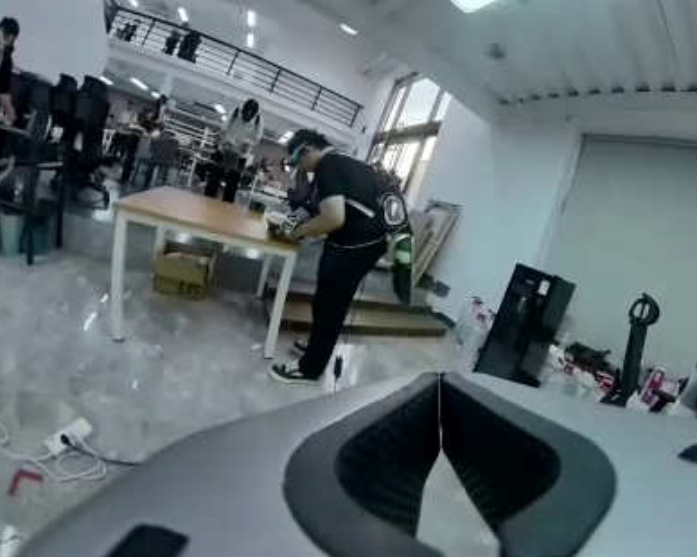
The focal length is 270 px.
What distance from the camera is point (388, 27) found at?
1.999 meters

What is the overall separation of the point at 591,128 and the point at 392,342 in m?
3.008

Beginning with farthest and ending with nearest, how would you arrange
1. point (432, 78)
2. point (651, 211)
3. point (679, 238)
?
1. point (432, 78)
2. point (651, 211)
3. point (679, 238)

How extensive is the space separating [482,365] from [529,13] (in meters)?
2.958

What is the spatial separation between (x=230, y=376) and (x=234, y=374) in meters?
0.027

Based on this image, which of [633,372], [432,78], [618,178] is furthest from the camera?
[432,78]

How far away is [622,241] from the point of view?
160.0cm

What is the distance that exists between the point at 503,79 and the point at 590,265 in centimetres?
227.7

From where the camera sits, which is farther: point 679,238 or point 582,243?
point 582,243

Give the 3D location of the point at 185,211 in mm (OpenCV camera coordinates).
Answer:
(-971, -363, 1571)

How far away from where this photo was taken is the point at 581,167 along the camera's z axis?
1.949 m

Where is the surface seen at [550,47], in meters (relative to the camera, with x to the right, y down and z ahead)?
(1.563, -1.979, 1.363)

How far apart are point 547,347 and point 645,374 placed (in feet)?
3.038

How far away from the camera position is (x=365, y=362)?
6.901 feet

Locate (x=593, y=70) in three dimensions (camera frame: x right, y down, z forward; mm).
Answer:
(2015, -1842, 1301)

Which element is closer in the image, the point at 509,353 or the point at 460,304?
the point at 509,353

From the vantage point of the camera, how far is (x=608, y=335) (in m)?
1.673

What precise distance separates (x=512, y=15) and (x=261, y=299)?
3.255m

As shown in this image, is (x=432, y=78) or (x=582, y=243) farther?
(x=432, y=78)

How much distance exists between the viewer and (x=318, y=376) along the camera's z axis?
67.61 inches

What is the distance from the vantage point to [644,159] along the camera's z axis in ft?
4.493

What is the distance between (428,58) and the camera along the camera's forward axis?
224.4 centimetres

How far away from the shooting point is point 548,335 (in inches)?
71.09
